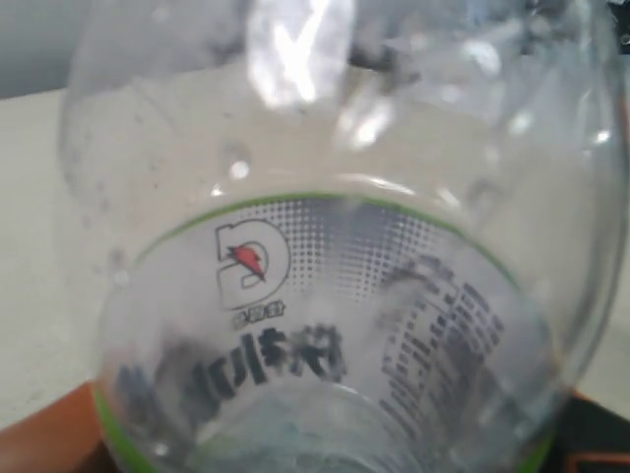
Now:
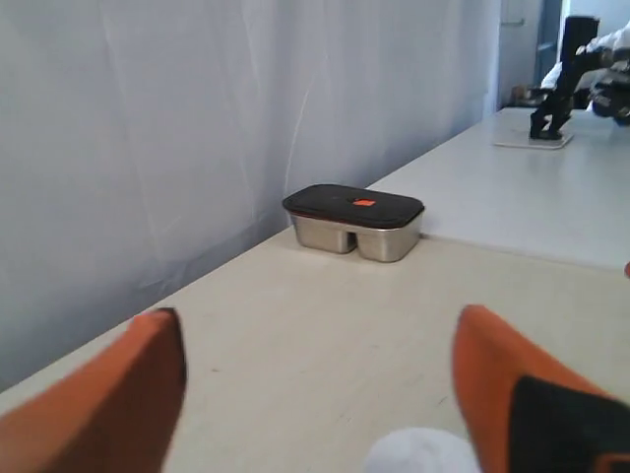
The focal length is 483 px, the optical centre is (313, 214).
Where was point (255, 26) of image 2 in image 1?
out of view
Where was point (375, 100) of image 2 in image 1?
out of view
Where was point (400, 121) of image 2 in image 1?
out of view
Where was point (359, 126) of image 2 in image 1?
out of view
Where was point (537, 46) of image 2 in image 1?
out of view
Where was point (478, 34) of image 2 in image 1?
out of view
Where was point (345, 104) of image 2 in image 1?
out of view
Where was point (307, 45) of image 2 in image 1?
out of view
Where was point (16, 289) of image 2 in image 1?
out of view
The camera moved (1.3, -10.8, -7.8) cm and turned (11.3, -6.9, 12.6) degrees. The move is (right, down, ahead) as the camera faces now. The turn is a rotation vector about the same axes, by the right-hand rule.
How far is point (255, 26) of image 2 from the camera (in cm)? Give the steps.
Same point in image 1: out of view, so can't triangulate
Estimated depth: about 81.3 cm
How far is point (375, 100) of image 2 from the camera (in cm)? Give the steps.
Same point in image 1: out of view, so can't triangulate
Estimated depth: about 114.9 cm
